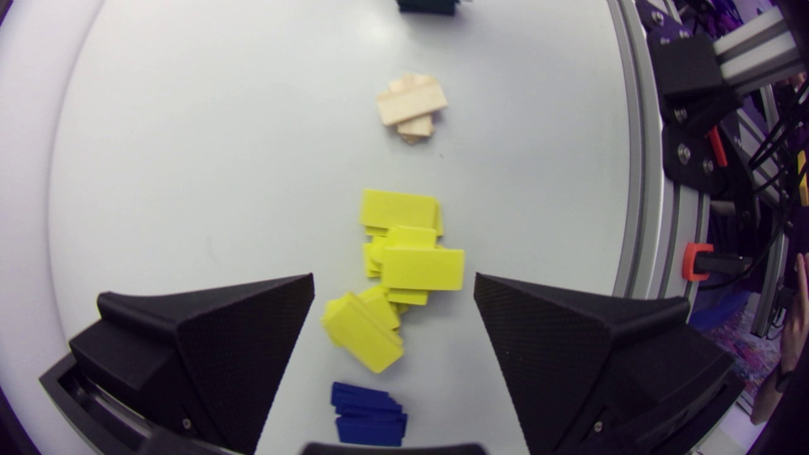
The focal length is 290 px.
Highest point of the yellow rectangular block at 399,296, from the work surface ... 1 inch
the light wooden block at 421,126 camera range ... 6 inches
